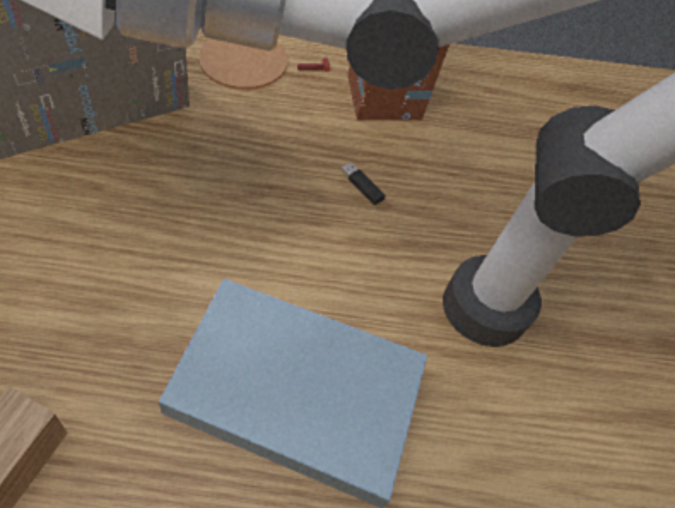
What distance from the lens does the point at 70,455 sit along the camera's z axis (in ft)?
1.283

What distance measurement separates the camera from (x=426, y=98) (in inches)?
23.97

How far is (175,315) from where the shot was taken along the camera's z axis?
463 millimetres

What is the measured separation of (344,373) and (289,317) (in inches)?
2.31

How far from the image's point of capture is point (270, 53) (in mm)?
658

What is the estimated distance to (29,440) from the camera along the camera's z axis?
1.162 feet

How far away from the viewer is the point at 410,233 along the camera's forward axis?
1.795ft

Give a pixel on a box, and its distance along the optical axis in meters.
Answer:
[298,390], 0.419 meters

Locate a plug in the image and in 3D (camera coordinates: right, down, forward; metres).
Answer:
(363, 183), at (0.023, -0.066, 0.560)

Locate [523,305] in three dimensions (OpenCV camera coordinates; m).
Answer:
(0.141, 0.039, 0.479)

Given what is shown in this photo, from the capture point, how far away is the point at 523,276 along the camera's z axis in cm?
43.3

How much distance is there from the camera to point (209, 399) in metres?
0.405

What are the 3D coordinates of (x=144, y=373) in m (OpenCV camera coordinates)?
(-0.144, 0.090, 0.432)
